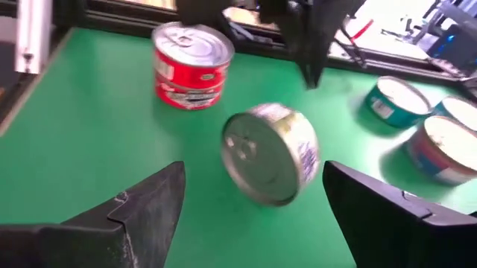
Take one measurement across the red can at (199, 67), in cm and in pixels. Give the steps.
Real size ≈ 7.6 cm
Endpoints: (154, 62), (227, 71)
Size in the image = sqrt((227 - 154)^2 + (71 - 62)^2) = 74 px
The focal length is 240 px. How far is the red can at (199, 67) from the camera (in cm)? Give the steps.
Depth = focal length * real size / size in the image = 240 * 7.6 / 74 = 24.6 cm
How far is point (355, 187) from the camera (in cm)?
8.5
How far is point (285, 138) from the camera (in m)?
0.169
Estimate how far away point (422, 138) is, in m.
0.303
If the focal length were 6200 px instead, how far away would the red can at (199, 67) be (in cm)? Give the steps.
Depth = focal length * real size / size in the image = 6200 * 7.6 / 74 = 636.8 cm
